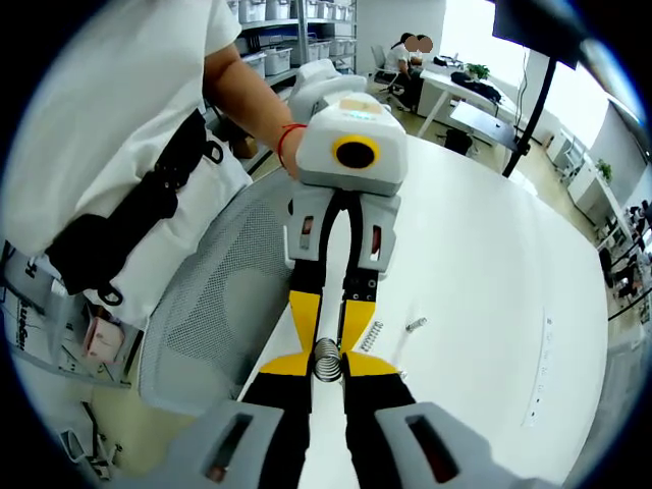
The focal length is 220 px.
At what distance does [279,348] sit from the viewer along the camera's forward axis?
0.32m

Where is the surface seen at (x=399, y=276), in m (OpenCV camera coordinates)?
(0.128, 0.043, 0.377)

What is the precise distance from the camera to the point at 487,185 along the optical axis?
504mm

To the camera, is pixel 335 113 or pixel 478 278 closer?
pixel 335 113

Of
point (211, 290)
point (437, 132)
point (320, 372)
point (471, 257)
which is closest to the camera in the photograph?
point (320, 372)

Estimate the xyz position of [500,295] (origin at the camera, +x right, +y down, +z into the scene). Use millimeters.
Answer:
(362, 90, 342)

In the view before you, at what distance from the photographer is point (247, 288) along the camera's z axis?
13.16 inches

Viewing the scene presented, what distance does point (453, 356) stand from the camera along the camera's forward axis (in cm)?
29.7

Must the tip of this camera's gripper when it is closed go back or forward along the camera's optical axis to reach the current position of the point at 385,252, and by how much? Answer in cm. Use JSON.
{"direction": "forward", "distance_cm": 2.5}

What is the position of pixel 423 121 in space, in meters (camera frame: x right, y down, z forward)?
(1.210, -1.697, 2.207)

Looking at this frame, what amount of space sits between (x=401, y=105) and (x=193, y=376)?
10.602 feet

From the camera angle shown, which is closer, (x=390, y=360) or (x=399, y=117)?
(x=390, y=360)

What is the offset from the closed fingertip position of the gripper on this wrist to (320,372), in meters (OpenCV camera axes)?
(-0.009, 0.002, -0.022)

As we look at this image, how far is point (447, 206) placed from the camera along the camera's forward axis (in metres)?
0.46

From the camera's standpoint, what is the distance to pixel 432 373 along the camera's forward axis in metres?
0.29

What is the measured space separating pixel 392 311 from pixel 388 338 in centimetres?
4.8

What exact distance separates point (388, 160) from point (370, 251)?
0.06 meters

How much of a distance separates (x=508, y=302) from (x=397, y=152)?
44.0cm

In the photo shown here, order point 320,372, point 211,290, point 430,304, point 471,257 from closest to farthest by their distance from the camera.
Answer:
point 320,372 < point 211,290 < point 430,304 < point 471,257

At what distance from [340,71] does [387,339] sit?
311.0 centimetres

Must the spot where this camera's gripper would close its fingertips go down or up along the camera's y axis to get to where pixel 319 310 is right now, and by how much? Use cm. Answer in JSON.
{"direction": "up", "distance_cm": 2.3}

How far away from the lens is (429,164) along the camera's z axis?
0.54 metres

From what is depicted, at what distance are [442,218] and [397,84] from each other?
2.69 meters

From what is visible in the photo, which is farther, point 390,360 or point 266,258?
point 266,258

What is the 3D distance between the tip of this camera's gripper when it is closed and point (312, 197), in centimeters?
11.1

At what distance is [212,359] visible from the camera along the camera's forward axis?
26.6 cm

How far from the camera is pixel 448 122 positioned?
2.13m
